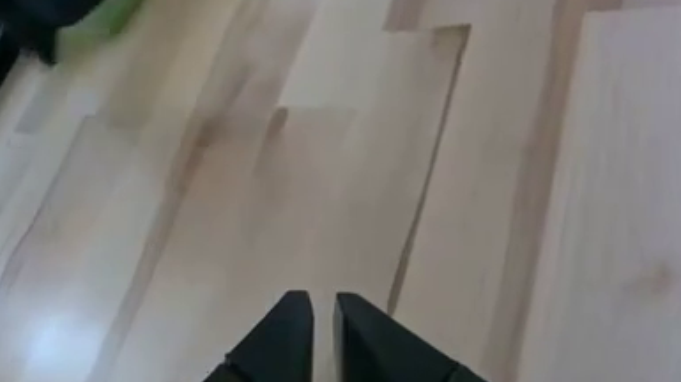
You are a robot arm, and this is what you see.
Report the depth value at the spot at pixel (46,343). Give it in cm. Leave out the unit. 25.4
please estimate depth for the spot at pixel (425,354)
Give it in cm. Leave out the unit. 7.9
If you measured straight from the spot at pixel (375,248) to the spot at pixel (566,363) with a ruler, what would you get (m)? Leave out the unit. 0.074
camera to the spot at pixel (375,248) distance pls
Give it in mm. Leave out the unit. 216
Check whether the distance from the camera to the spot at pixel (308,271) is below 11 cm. no
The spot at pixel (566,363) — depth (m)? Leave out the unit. 0.173
